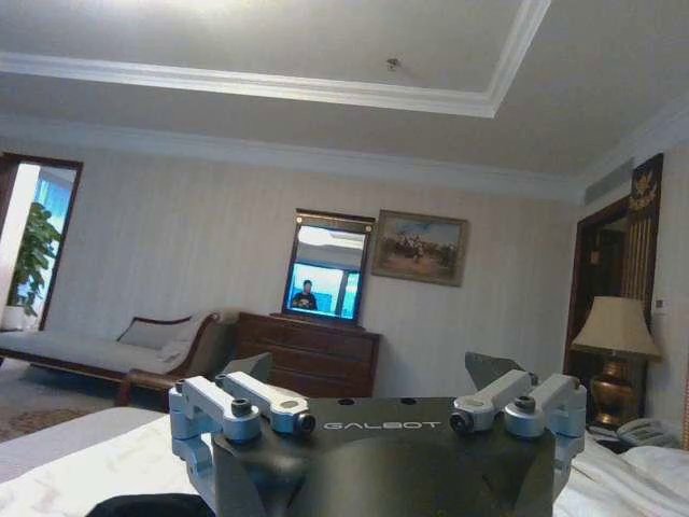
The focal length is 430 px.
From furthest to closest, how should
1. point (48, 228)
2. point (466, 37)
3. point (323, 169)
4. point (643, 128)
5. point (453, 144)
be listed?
point (48, 228), point (323, 169), point (453, 144), point (643, 128), point (466, 37)

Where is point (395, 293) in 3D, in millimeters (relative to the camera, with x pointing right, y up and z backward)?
(444, -265, -3790)

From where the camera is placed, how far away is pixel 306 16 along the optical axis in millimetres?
2371

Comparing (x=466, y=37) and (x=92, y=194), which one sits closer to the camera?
(x=466, y=37)

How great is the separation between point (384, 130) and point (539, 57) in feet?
4.508

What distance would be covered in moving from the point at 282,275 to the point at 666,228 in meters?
2.870

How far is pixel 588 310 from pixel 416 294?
139.0 cm

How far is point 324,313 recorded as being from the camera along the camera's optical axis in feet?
12.483

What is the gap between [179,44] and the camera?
9.271 feet

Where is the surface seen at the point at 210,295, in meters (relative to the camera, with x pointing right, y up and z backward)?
(-1.265, -0.299, -3.963)

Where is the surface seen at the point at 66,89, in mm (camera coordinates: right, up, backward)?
(-2364, 1470, -3559)

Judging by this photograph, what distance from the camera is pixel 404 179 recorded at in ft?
12.850

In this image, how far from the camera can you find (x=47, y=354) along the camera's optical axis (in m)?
3.314

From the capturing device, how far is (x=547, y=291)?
3.655m

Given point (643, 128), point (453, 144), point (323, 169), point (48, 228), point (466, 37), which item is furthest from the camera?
point (48, 228)

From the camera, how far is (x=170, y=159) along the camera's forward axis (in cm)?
419.1

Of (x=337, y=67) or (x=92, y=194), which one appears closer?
(x=337, y=67)

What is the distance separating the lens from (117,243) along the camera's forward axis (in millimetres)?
4128

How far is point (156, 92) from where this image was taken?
334.0 cm

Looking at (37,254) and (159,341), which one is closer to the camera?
(159,341)

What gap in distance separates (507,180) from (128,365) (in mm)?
3523

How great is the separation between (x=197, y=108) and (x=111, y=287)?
191.9 cm

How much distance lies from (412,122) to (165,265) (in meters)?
2.625
